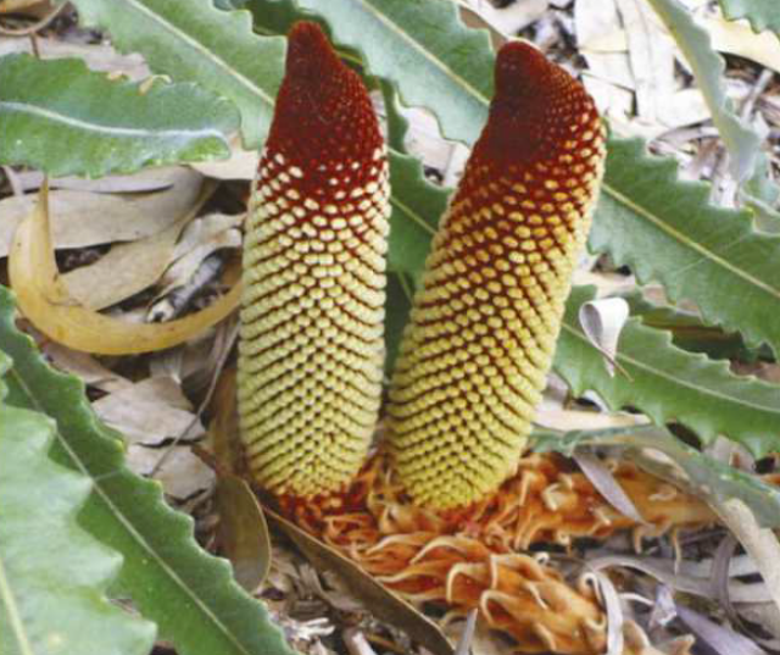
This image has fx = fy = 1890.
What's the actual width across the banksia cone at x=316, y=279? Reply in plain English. To grasp the banksia cone at x=316, y=279, the gripper must open about 3.6 cm.
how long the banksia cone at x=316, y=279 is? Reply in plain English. From one end to the other, the banksia cone at x=316, y=279 is roughly 12.2 cm.
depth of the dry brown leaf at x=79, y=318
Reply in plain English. The camera's distance to the dry brown leaf at x=79, y=318 comes out to 56.8 cm.
